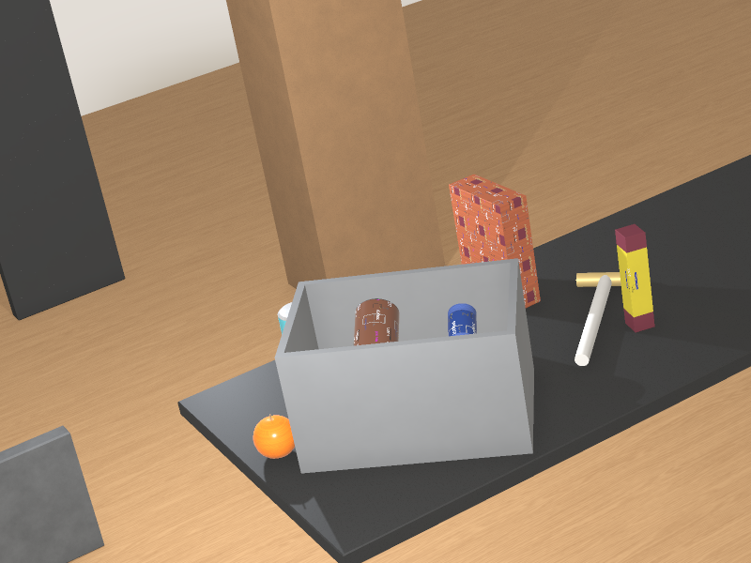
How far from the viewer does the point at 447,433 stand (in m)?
2.423

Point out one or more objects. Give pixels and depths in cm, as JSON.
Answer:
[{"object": "box", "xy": [495, 228], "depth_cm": 279.7}]

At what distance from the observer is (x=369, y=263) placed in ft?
15.403

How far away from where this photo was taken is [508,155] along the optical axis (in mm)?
5596

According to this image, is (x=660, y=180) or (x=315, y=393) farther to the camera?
(x=660, y=180)

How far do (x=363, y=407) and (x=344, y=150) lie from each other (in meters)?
2.189

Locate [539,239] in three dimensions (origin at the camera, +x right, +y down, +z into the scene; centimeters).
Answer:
(53.0, -13.5, 491.8)

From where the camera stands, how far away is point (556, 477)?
12.201 ft

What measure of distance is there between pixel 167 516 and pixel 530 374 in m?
1.578

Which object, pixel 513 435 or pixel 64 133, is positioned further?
pixel 64 133

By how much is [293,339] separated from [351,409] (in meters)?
0.156

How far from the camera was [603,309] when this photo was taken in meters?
2.775

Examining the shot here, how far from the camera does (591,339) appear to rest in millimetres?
2674

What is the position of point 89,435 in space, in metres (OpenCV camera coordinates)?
(-0.806, 0.435, 4.285)

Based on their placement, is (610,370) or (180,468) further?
(180,468)

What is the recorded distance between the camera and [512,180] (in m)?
5.382

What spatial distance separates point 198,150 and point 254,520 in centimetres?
270.7

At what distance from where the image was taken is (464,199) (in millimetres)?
2855
